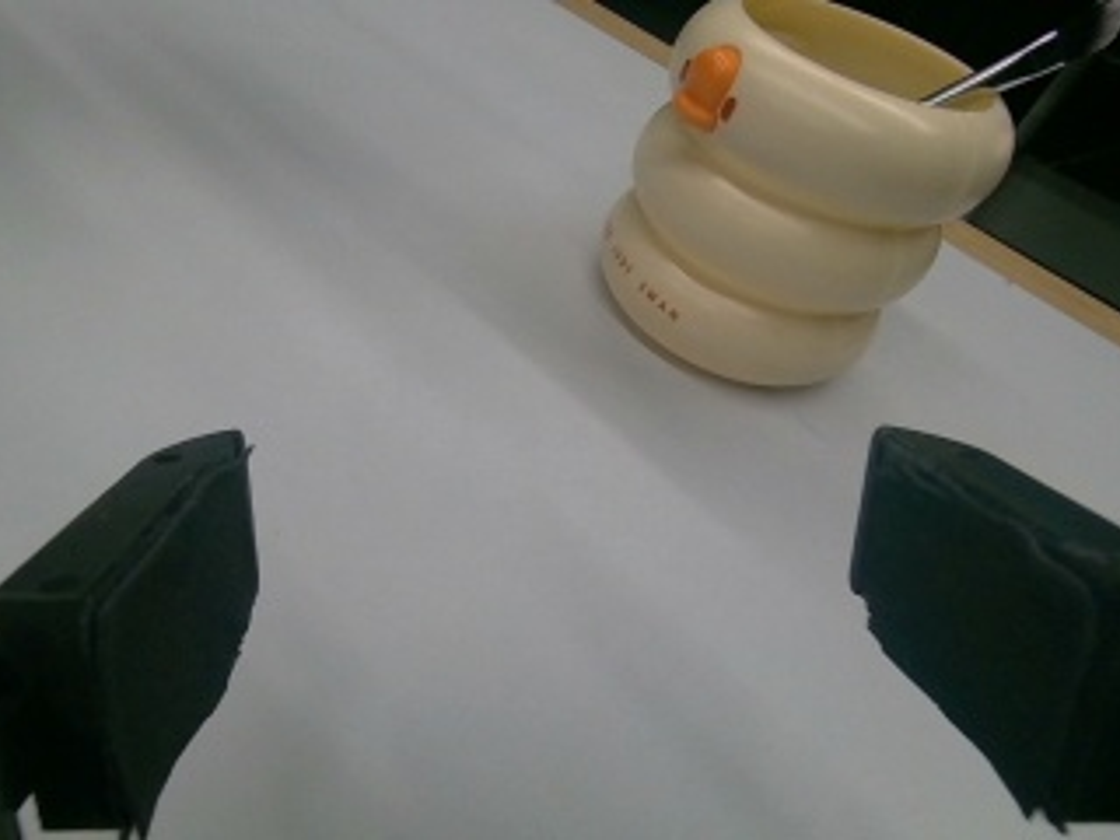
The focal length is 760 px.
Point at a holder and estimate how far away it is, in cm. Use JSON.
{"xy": [789, 197], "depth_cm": 21.1}
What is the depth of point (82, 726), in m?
0.06
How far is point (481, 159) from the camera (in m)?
0.33
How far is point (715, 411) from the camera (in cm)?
25.2
